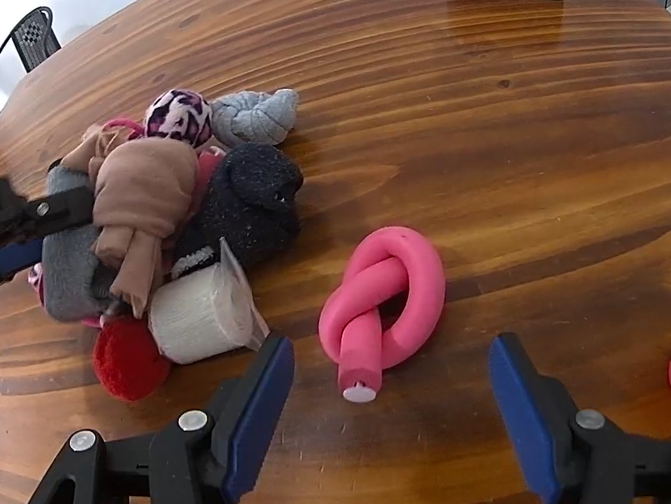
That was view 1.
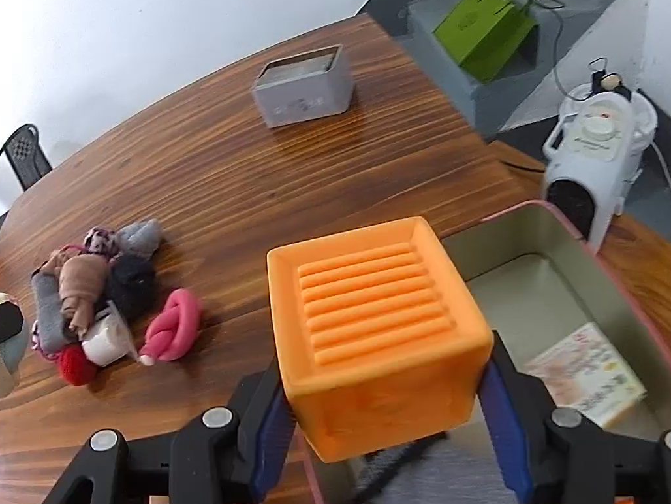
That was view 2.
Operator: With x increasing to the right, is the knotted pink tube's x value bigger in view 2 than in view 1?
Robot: No.
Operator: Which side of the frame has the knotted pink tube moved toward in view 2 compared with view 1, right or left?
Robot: Left.
